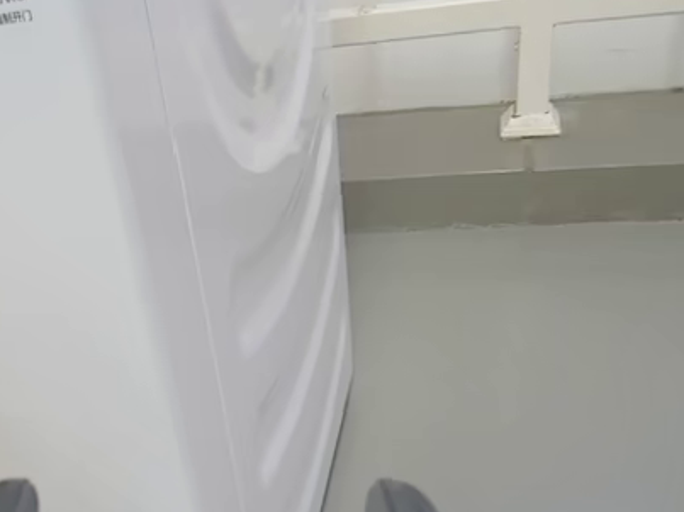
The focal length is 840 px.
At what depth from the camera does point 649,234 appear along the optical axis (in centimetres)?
96.4

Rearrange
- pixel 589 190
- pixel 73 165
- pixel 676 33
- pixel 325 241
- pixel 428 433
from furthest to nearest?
pixel 676 33, pixel 589 190, pixel 428 433, pixel 325 241, pixel 73 165

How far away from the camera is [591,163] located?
3.253ft

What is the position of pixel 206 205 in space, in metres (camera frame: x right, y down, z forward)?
(-0.057, -0.021, 0.355)

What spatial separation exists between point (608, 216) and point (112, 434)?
0.771 m

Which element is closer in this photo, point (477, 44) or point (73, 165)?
point (73, 165)

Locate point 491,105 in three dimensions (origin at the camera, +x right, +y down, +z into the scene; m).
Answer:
(0.177, -0.181, 1.119)

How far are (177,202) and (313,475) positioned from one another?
332mm

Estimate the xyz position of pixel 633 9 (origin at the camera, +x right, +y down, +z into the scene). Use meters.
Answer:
(0.301, -0.257, 0.994)

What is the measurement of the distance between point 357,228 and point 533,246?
199mm

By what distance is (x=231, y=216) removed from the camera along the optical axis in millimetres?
394

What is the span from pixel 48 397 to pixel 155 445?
0.163ft

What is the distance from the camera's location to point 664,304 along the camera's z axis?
0.850m

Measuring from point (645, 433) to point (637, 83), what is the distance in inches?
22.00

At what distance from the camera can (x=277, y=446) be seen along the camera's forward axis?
1.609 feet

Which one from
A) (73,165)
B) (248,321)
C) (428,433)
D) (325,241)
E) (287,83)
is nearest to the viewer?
(73,165)

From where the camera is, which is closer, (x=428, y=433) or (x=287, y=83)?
(x=287, y=83)

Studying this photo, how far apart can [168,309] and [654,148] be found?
2.666 feet

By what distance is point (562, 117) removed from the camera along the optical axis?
3.624 feet

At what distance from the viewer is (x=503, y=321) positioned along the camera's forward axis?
2.801 ft

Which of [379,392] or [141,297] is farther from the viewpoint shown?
[379,392]

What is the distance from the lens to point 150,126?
0.302m

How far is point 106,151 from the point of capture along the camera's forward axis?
276 mm
